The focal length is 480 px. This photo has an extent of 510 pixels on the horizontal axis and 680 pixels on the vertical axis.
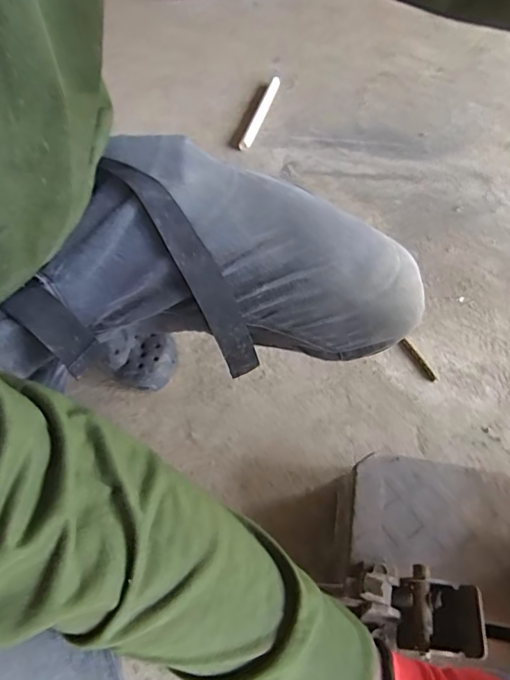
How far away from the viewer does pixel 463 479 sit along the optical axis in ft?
1.755

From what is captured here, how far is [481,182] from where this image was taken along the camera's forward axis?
1.000m

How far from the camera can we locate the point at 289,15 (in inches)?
64.05

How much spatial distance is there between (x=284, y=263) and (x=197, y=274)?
80 mm

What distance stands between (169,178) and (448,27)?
146.5cm

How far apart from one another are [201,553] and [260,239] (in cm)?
27.8

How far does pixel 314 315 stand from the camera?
45.2 cm

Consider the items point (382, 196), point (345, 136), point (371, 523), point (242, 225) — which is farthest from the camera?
point (345, 136)

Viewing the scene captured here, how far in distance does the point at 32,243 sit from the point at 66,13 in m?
0.131

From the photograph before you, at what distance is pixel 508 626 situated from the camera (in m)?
0.448

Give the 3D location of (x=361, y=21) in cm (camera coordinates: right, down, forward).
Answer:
(34.3, -102.7, 155.6)

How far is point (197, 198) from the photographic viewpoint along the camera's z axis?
0.424 meters

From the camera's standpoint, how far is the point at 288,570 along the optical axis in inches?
10.61

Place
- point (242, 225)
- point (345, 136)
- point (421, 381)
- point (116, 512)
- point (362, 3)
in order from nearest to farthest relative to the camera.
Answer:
1. point (116, 512)
2. point (242, 225)
3. point (421, 381)
4. point (345, 136)
5. point (362, 3)

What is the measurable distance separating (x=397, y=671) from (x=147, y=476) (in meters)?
0.175

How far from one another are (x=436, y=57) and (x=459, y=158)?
50.6 cm

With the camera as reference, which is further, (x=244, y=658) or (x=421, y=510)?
(x=421, y=510)

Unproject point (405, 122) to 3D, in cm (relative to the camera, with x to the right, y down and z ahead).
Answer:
(36.5, -52.7, 117.0)

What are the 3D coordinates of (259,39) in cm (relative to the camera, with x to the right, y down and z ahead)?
(1.4, -92.8, 148.8)

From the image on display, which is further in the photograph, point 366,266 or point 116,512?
point 366,266

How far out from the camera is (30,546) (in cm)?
20.2

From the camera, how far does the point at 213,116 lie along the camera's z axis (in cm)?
117.6

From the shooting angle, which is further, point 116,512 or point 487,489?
point 487,489
